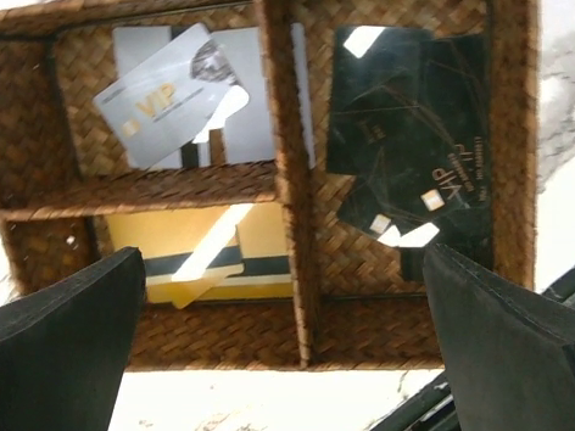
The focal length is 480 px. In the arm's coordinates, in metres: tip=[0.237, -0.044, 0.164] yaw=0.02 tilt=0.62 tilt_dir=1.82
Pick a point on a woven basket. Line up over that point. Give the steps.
Woven basket: pixel (512, 141)
Going straight down, the gripper lands at: (329, 161)
Gap right in the image ≈ 0.092 m
Gap up in the image ≈ 0.021 m
Image right, in the arm's axes = (cos(yaw), sin(yaw)) = (cos(0.02), sin(0.02)) = (1.000, 0.020)
Image up, in the arm's axes = (-sin(yaw), cos(yaw)) = (-0.020, 1.000)
Move = gap right · image right + gap up · image up = 0.092 · (1.000, 0.020) + 0.021 · (-0.020, 1.000) = (0.092, 0.023) m
Goal = tip + move = (0.237, -0.044) + (0.092, 0.023) = (0.329, -0.021) m
Length of the move = √(0.092² + 0.023²) = 0.095 m
Already lined up (within 0.02 m)? 0.095 ≥ 0.02, so no
